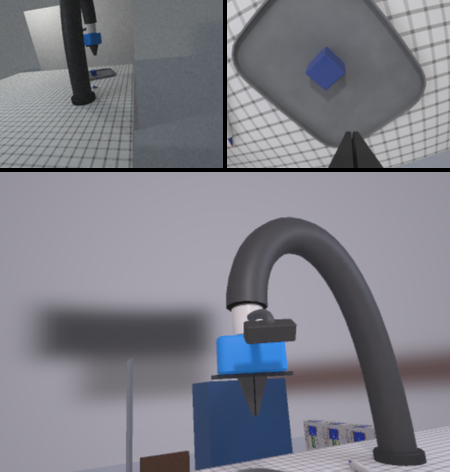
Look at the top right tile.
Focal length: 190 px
Measured at the fingertips, my distance to the block seen at (326, 68) is 8.5 centimeters.
